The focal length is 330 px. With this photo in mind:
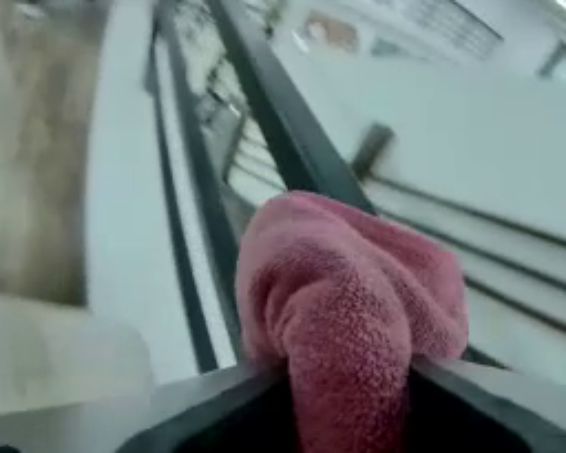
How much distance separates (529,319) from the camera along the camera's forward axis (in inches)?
51.81

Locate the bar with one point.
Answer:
(279, 127)

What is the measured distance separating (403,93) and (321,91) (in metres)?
1.01

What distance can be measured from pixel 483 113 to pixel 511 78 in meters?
0.25

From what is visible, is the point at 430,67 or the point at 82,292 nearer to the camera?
the point at 82,292

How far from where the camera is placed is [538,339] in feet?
4.16

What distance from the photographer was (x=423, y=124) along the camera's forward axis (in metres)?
1.92

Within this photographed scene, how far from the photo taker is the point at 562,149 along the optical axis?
47.01 inches

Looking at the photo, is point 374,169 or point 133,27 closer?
point 133,27

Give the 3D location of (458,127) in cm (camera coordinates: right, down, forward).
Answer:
(99.8, -57.1, 170.1)

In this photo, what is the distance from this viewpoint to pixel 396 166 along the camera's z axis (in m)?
2.12

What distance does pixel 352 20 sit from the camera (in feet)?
17.75

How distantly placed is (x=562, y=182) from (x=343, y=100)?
6.035 ft

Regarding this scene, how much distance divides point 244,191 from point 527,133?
340.0cm

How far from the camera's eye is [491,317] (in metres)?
1.49

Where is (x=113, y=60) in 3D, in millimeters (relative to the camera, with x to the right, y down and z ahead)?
(-677, -618, 1190)

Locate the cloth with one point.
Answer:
[346,341]

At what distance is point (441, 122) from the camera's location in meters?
1.81

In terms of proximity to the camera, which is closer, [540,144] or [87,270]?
[87,270]
